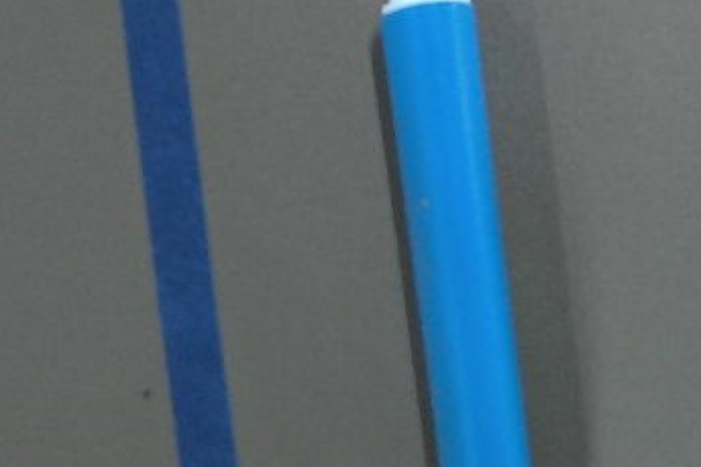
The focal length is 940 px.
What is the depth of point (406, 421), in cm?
16.5
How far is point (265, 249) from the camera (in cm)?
16.4
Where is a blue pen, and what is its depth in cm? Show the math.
Pixel: (430, 33)
Opposite edges: (424, 338), (511, 327)
Size in the image = sqrt((511 - 424)^2 + (338 - 327)^2) = 88 px
True size: about 1.4 cm
Depth = focal length * true size / size in the image = 940 * 1.4 / 88 = 15.0 cm
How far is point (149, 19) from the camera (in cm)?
16.3
